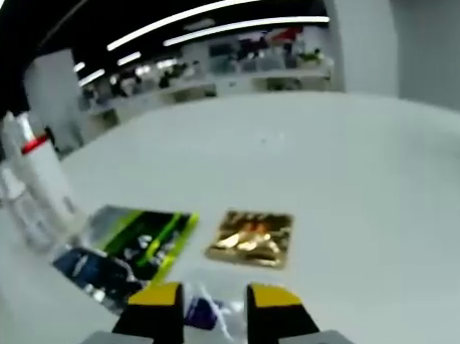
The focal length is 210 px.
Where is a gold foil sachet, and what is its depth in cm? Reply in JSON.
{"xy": [250, 236], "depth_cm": 18.1}
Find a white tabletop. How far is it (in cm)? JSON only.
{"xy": [351, 182], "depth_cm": 21.3}
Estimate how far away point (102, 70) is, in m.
3.849
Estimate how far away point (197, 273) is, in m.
0.157
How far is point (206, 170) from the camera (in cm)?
30.0
